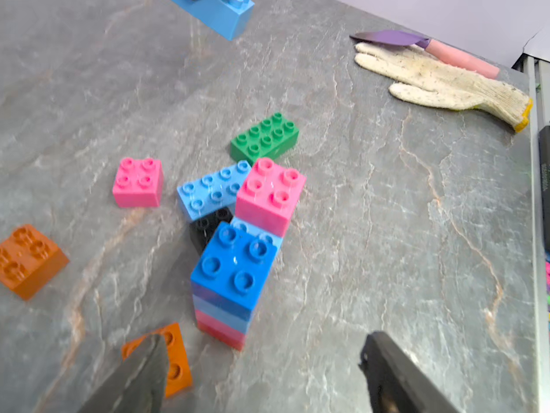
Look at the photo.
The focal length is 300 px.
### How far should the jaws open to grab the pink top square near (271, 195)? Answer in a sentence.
I'd say 3.1 centimeters.

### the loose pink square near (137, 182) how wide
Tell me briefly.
About 3.6 centimeters, judging by the image.

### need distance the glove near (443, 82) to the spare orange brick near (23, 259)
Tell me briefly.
approx 49.0 centimeters

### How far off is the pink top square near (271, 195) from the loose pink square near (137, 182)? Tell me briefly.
Looks like 12.1 centimeters.

